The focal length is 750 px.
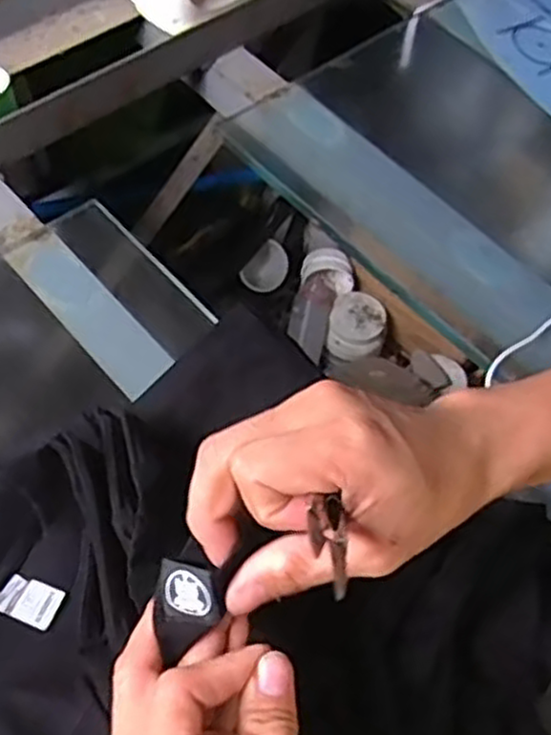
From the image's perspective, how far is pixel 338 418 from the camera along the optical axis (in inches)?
11.08

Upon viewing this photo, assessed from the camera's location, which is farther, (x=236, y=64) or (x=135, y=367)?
(x=236, y=64)

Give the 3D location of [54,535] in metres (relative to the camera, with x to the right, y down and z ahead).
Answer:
(-0.145, 0.111, 0.485)

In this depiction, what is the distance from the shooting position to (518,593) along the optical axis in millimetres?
468

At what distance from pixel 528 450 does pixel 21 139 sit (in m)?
0.58

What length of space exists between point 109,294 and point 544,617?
1.377ft

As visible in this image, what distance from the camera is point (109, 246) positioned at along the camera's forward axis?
66.8 centimetres

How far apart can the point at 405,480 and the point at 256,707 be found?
0.10 meters

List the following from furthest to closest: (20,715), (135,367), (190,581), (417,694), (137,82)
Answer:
(137,82) → (135,367) → (20,715) → (417,694) → (190,581)

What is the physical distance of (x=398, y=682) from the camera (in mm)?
388

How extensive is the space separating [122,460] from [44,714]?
15.5 centimetres

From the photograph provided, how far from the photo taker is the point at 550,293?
26.54 inches

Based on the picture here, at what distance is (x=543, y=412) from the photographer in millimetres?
342

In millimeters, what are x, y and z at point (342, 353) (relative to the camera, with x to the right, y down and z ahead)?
(123, -23, 1403)

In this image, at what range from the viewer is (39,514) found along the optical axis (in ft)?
1.56

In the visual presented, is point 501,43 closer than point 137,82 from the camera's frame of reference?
No

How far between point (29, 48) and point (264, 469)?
27.73 inches

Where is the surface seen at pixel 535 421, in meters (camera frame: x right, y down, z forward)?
(0.115, 0.024, 0.336)

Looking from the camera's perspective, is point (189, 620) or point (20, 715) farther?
point (20, 715)

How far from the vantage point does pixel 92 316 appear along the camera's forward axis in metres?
0.64

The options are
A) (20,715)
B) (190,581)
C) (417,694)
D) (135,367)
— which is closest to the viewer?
(190,581)

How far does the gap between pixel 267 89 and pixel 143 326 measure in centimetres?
32.8

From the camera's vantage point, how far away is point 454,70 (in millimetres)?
1207
